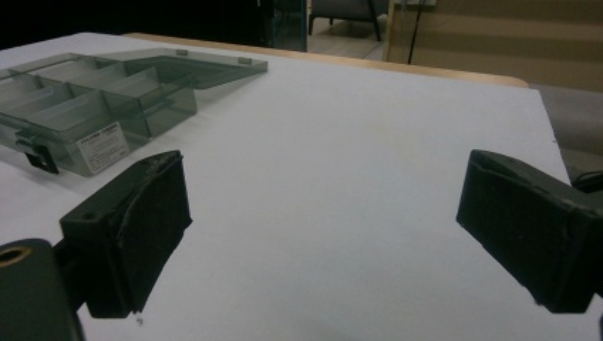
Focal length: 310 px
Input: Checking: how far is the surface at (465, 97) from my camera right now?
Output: Approx. 0.335 m.
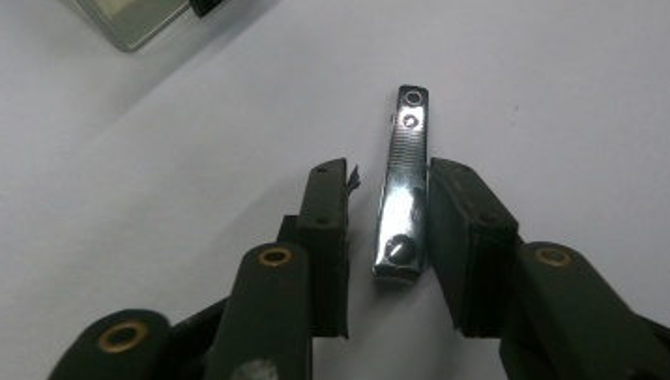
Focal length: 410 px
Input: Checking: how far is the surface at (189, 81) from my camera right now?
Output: Approx. 0.127 m.
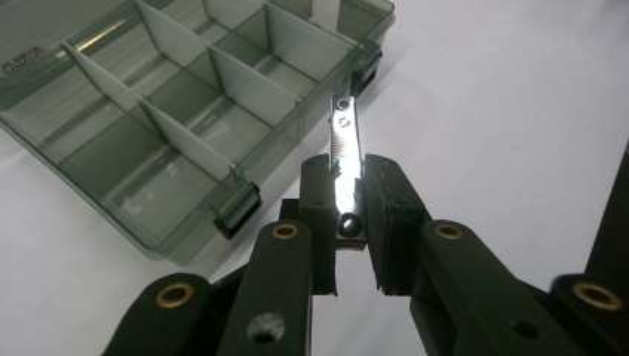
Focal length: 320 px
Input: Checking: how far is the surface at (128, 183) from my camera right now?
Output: Approx. 0.183 m.
